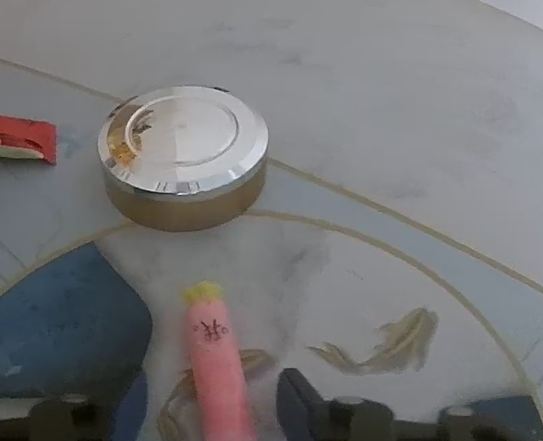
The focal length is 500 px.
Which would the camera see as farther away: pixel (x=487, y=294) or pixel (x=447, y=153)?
I'd go with pixel (x=447, y=153).
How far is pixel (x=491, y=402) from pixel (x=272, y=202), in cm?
They're about 12.7 centimeters apart.
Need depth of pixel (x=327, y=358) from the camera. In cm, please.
18.0 centimeters, roughly.
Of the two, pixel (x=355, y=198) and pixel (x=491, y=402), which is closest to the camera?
The nearer one is pixel (x=491, y=402).
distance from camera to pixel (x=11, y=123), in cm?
About 23.1 centimeters from the camera.
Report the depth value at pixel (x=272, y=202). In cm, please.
Estimated at 22.7 centimeters.
